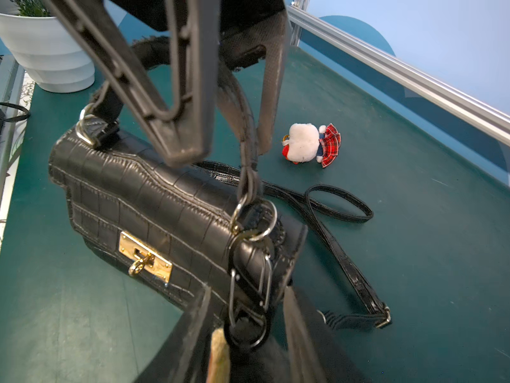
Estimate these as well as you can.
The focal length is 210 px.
If a vertical crop line were drawn between the small glossy black crocodile-grain handbag seen at (149,205) and the red tartan skirt seen at (331,146), which side, left or right, should you keep to retain the small glossy black crocodile-grain handbag seen at (149,205)? -> left
In a mirrored copy of this image, which would be further right, the small glossy black crocodile-grain handbag seen at (149,205) or the red tartan skirt seen at (331,146)? -> the small glossy black crocodile-grain handbag
If the photo is revealed on screen with a downward wipe, which of the small glossy black crocodile-grain handbag seen at (149,205) or the red tartan skirt seen at (331,146) shows up first? -> the red tartan skirt
Suppose both were swapped for identical balls at the same spots. Which ball would appear larger, the small glossy black crocodile-grain handbag seen at (149,205) or the red tartan skirt seen at (331,146)? -> the small glossy black crocodile-grain handbag
Tearing strips off a print of this image starting at its bottom, which of the red tartan skirt seen at (331,146) or the small glossy black crocodile-grain handbag seen at (149,205) is torn away first? -> the small glossy black crocodile-grain handbag
